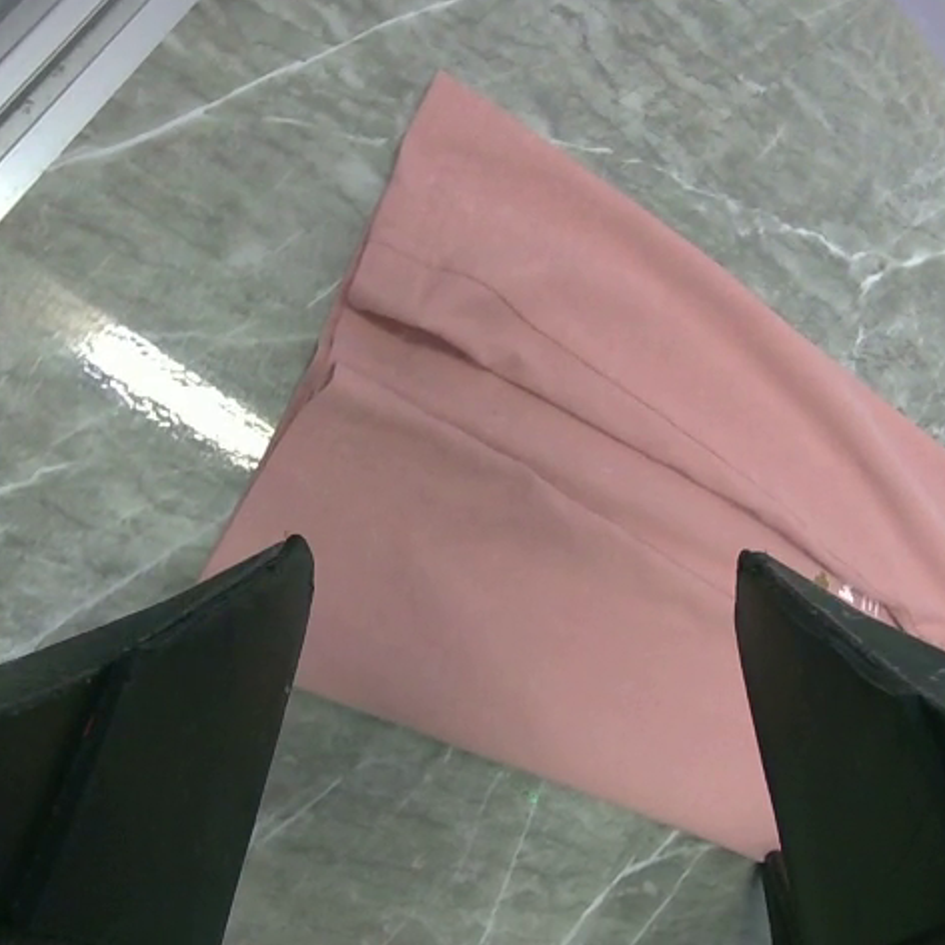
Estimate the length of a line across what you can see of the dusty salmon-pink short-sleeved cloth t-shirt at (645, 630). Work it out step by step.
True span ≈ 25.4 cm
Edges: (544, 776), (833, 362)
Apparent span = √((833 - 544)² + (776 - 362)²) = 505 px
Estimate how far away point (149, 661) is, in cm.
9.1
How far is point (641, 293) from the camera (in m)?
0.36
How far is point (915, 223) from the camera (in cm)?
45.2
